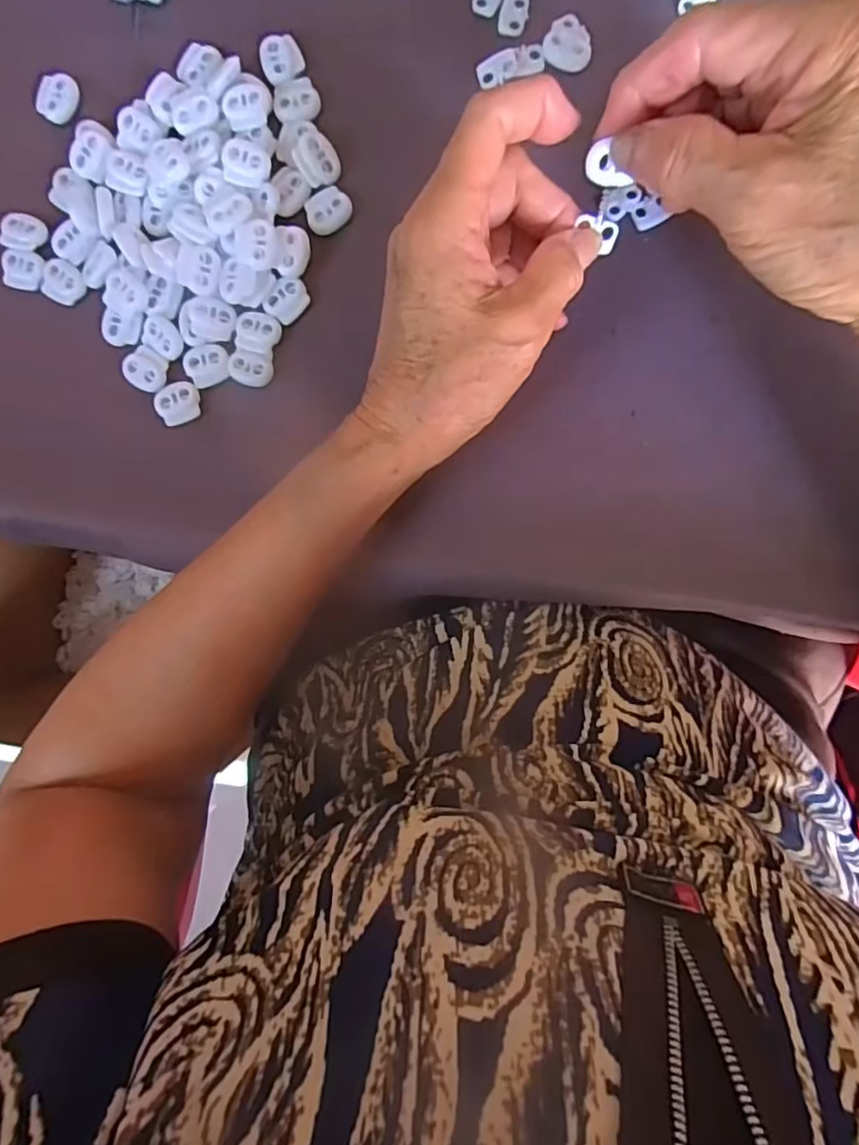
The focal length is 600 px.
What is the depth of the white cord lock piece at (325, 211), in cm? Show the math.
Edges: (308, 226), (351, 200)
Physical span: about 2.4 cm
Span in pixels = sqrt((351 - 308)^2 + (226 - 200)^2) = 50 px
Distance = focal length * physical span / span in pixels = 600 * 2.4 / 50 = 28.8 cm
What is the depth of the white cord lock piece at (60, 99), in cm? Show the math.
Edges: (58, 72), (58, 126)
Physical span: about 2.6 cm
Span in pixels = 126 - 72 = 54 px
Distance = focal length * physical span / span in pixels = 600 * 2.6 / 54 = 28.9 cm
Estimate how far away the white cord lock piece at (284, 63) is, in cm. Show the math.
Edges: (269, 35), (290, 80)
Physical span: about 2.4 cm
Span in pixels = sqrt((290 - 269)^2 + (80 - 35)^2) = 50 px
Distance = focal length * physical span / span in pixels = 600 * 2.4 / 50 = 28.8 cm
